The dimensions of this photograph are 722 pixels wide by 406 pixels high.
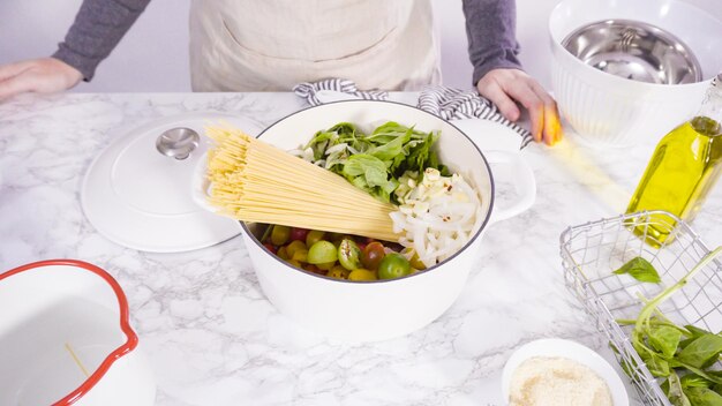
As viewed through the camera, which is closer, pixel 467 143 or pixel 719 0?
pixel 467 143

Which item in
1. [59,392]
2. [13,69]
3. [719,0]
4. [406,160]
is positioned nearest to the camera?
[59,392]

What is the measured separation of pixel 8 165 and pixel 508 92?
2.61ft

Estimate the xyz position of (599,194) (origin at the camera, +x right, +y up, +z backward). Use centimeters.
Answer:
(35, 1, -86)

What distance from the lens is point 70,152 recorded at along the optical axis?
92cm

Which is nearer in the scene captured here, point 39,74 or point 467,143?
point 467,143

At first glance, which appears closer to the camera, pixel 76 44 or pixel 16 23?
pixel 76 44

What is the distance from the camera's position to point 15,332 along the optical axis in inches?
23.4

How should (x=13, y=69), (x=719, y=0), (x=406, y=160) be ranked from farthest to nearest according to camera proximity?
1. (x=719, y=0)
2. (x=13, y=69)
3. (x=406, y=160)

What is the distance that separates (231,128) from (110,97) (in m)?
0.44

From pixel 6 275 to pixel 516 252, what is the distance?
589 millimetres

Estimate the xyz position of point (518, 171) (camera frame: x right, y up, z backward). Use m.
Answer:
(0.18, 0.04, -0.67)

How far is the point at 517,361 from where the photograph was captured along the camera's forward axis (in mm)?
612

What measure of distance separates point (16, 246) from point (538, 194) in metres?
0.72

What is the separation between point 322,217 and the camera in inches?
26.4

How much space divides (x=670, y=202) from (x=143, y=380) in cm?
67

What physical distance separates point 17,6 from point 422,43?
1.66 m

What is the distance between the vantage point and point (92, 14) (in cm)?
110

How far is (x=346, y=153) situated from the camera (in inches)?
28.7

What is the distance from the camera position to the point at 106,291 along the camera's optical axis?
0.56m

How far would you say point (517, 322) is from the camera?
2.32ft

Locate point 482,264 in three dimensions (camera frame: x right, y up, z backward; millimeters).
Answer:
(159, -81, -774)

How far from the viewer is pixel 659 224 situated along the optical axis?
0.75m
